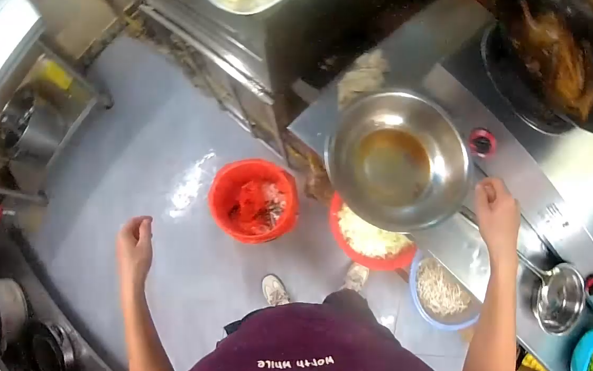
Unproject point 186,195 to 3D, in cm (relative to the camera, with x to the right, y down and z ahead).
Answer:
(-53.4, 3.4, 151.3)

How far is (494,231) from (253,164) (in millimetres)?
872

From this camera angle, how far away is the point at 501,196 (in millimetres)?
389

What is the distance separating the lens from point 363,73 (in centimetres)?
62.2

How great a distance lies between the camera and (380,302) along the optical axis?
53.34 inches

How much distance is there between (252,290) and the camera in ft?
4.511

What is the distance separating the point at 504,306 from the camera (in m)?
0.343

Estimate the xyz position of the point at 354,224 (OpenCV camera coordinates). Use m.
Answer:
(0.184, 0.124, 1.025)

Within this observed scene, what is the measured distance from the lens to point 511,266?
0.359 m

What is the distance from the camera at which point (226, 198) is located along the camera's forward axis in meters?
1.169

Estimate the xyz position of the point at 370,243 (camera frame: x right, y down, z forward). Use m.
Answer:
(0.243, 0.190, 1.034)

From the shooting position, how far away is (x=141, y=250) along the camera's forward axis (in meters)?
0.447

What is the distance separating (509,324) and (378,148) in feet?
1.418

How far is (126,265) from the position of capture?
43.1cm

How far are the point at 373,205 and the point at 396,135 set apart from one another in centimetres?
16.3
